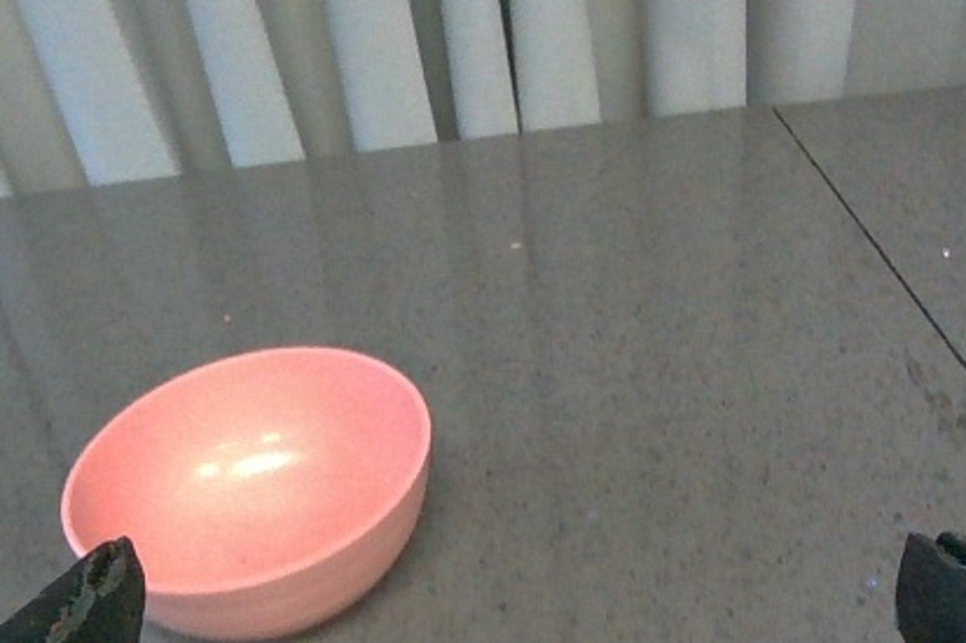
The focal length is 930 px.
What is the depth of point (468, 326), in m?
0.495
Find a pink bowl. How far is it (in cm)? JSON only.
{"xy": [260, 478], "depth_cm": 39.8}
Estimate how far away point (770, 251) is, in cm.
51.6
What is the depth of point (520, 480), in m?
0.389
